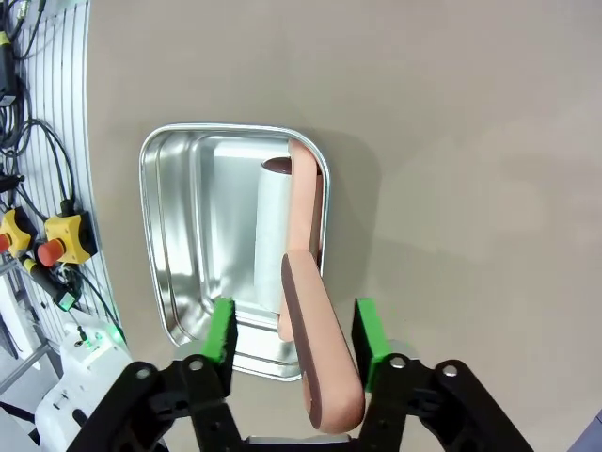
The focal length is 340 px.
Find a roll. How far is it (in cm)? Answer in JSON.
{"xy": [275, 184], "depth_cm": 19.8}
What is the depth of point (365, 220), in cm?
24.2
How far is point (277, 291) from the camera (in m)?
0.225
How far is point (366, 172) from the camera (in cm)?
23.0
